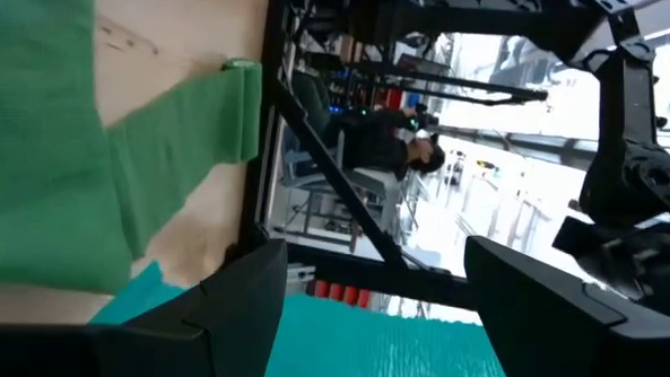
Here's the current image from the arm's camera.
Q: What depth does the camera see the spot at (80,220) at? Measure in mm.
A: 195 mm
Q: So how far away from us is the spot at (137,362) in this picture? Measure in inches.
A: 1.6 in
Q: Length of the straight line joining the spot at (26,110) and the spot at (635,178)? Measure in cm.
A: 43.4 cm
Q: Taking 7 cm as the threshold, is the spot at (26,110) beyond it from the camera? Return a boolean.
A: true
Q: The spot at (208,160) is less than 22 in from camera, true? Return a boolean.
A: true
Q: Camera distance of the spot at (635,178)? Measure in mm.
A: 318 mm
